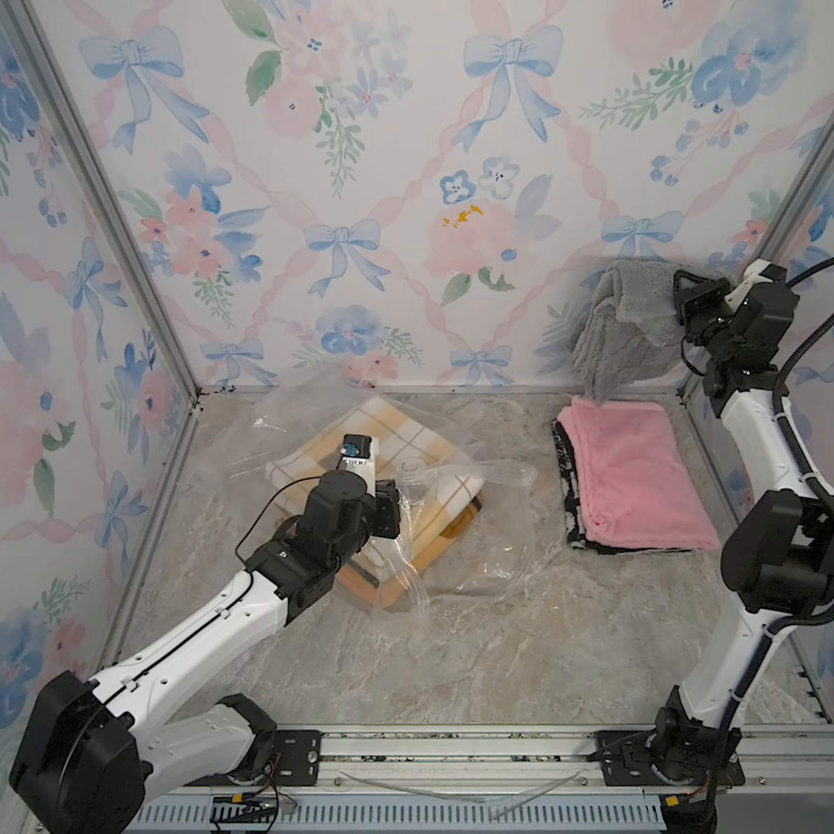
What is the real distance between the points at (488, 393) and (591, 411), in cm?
25.2
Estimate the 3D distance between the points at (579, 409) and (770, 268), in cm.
42.0
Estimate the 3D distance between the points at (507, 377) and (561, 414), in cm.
19.5
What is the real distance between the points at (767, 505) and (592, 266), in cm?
65.3
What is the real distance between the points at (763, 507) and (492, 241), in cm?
68.1
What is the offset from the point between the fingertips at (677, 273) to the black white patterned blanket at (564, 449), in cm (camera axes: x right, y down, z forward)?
-11.4, 28.9, 23.9
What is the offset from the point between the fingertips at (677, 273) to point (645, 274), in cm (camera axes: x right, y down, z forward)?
-5.8, 0.6, -1.1
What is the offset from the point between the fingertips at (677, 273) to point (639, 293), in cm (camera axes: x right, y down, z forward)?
-6.8, 3.6, -0.9
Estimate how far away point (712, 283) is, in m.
0.76
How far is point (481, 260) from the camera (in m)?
1.02
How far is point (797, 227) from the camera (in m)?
0.92
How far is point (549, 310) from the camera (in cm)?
111.4
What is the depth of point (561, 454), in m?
1.09
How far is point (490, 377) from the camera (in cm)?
125.5
